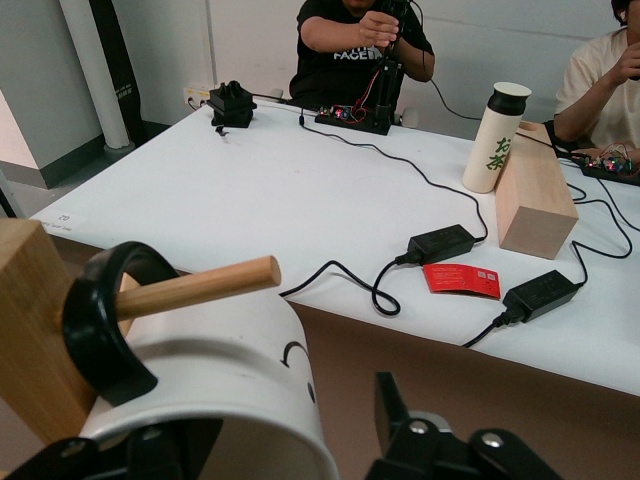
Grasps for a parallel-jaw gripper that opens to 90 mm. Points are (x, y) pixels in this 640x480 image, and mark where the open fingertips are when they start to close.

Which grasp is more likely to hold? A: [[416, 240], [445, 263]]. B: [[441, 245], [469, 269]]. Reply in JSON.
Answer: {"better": "A", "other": "finger_hits_object"}

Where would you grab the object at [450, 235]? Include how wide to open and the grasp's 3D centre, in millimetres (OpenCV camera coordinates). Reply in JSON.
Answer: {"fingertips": [[403, 239], [441, 268]], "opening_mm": 85, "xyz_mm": [163, 15, 639]}

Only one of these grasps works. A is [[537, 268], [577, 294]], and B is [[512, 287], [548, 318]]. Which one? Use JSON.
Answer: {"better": "B", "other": "off_balance"}

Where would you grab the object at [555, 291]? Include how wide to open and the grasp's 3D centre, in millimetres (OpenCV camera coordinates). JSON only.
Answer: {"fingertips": [[510, 282], [548, 325]], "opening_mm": 85, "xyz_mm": [304, 87, 571]}

